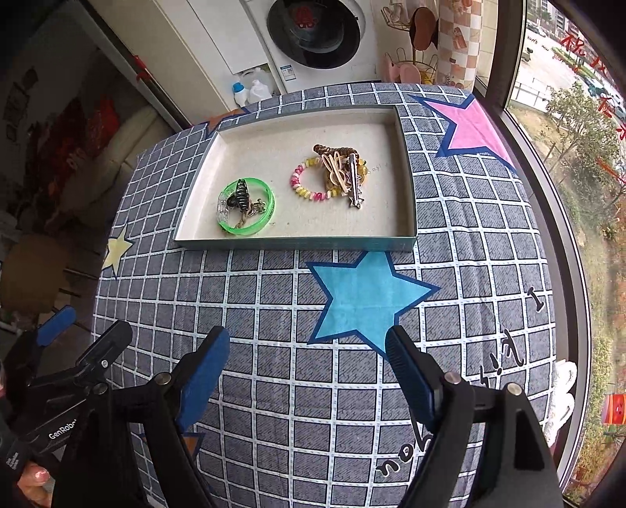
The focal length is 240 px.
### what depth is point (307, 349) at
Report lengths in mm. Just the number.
229

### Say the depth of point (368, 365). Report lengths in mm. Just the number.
209

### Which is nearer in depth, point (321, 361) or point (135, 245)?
point (321, 361)

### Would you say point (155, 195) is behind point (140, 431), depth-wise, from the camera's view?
Yes

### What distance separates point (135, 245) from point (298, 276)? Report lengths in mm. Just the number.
321

